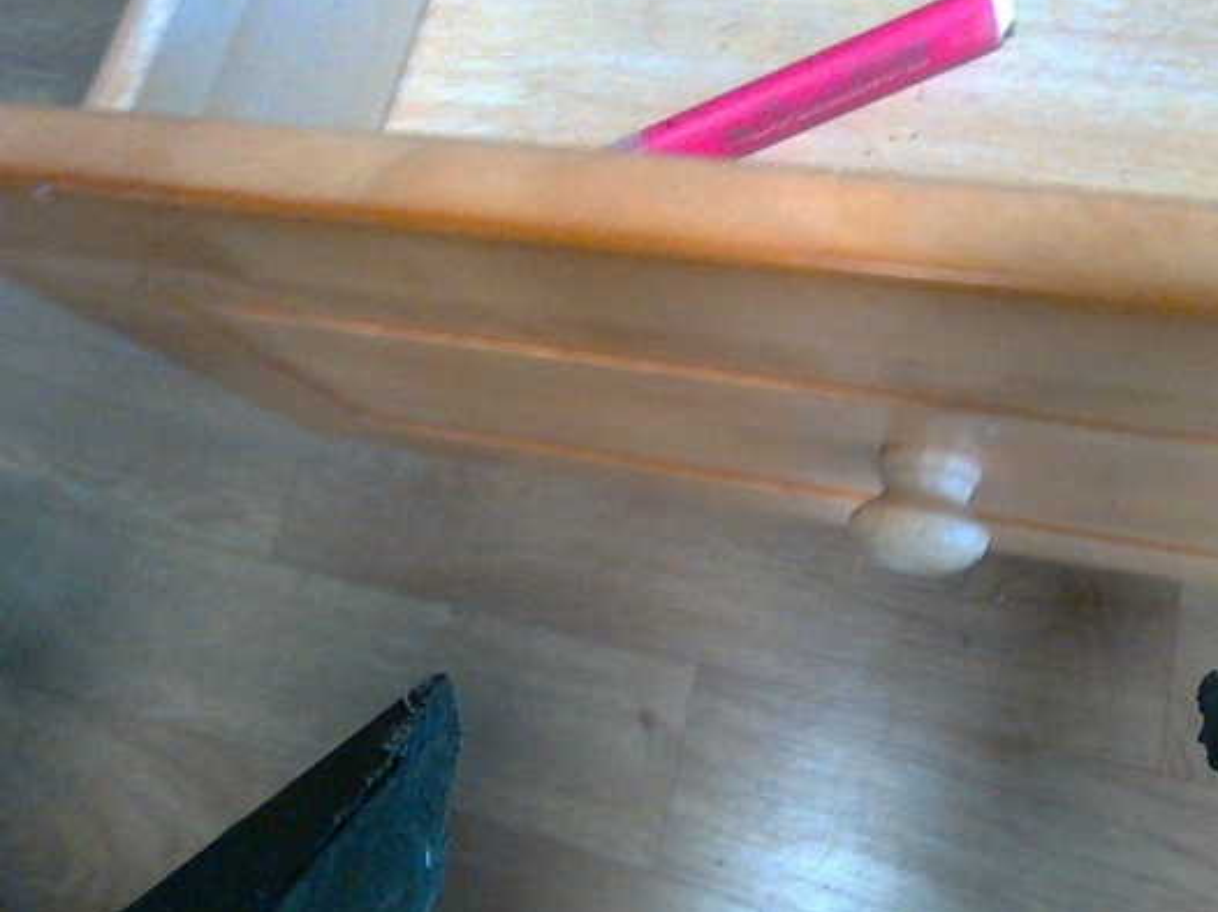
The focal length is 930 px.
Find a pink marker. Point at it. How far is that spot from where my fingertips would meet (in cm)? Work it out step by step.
Where the fingertips would meet: at (814, 699), depth ≈ 10.0 cm
Pink marker: at (959, 28), depth ≈ 23.0 cm
Forward = object depth − fingertip depth = 23.0 − 10.0 = 13.0 cm
Right of the fingertips ≈ 4.7 cm
Down from the fingertips ≈ -13.9 cm
Distance = √(forward² + right² + down²) = √(13.0² + 4.7² + (-13.9)²) = 19.6 cm
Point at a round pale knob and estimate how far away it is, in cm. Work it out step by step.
Location: (918, 528)
Edge pixels: (919, 450), (919, 572)
Apparent span = 572 − 450 = 122 px
Real span ≈ 2.2 cm
Depth = focal length × real span ÷ apparent span = 930 × 2.2 ÷ 122 = 16.8 cm
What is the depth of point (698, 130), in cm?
23.8
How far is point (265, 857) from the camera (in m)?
0.071
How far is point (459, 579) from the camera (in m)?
0.551
